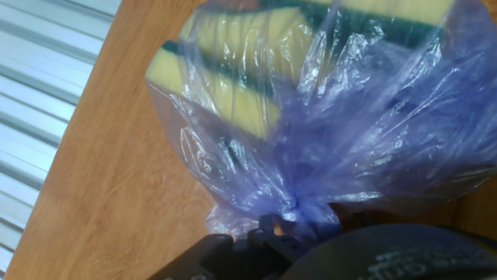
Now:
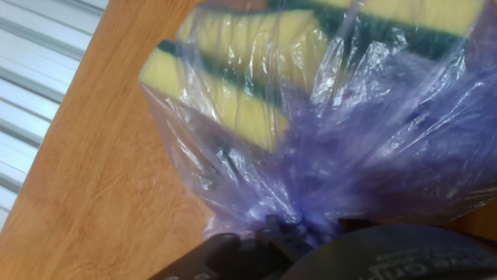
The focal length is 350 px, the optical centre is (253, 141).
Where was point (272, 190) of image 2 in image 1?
[268, 177]
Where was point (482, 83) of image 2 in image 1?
[458, 69]
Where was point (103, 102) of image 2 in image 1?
[116, 102]
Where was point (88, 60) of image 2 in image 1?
[101, 63]
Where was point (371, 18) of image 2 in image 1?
[351, 11]
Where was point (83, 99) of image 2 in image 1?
[97, 101]
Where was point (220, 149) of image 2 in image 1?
[222, 139]
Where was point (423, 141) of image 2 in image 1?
[404, 125]
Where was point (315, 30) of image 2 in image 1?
[301, 25]
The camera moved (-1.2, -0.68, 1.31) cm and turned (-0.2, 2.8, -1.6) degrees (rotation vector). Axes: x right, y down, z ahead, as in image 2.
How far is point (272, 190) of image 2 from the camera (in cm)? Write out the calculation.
Match in image 1: (268, 177)
Lens distortion: small
With the camera's turn undone = (268, 177) rotated by (0.2, -2.8, 1.6) degrees = (250, 176)
Shift in x = 250 - 272 = -22 px
Pixels from centre = 250 - 253 = -3 px
Depth = (focal length · move right - pixels from centre · move ahead) / shift = (350 · (-1.2) - (-3) · 1.31) / (-22) = (-420 - (-3.93)) / (-22) = -416.07 / (-22) = 18.9 cm
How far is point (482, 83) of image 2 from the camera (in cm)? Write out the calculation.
Match in image 1: (458, 69)
Lens distortion: small
With the camera's turn undone = (458, 69) rotated by (0.2, -2.8, 1.6) degrees = (438, 75)
Shift in x = 438 - 482 = -44 px
Pixels from centre = 438 - 253 = 185 px
Depth = (focal length · move right - pixels from centre · move ahead) / shift = (350 · (-1.2) - 185 · 1.31) / (-44) = (-420 - 242.35) / (-44) = -662.35 / (-44) = 15.1 cm
